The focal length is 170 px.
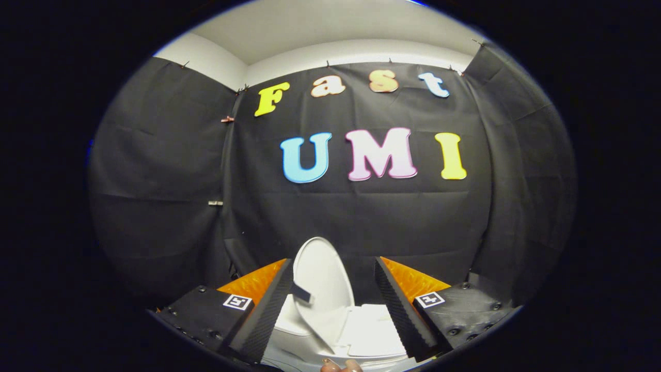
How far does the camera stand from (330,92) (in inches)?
38.33

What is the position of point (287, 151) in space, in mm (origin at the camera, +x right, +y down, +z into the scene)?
(-293, -294, 983)

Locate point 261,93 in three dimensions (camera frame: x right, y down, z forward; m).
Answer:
(-0.647, -0.985, 1.123)

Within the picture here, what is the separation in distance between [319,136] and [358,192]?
43.7cm

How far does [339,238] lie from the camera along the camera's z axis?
34.55 inches

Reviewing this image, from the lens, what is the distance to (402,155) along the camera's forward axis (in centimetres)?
82.4

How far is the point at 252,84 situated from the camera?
1196 mm

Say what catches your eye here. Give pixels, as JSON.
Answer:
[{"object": "white toilet", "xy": [372, 336]}]

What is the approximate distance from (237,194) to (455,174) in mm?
1391

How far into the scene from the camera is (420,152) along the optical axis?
0.807 meters

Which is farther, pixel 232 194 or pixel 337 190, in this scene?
pixel 232 194

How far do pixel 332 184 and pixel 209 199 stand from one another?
923 millimetres

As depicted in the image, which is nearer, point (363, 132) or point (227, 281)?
point (363, 132)

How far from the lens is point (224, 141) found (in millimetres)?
1131

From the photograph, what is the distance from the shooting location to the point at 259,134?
1056 mm

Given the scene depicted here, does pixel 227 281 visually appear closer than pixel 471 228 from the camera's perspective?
No

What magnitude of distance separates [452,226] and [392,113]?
2.663 ft

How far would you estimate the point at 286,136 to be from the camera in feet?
3.276
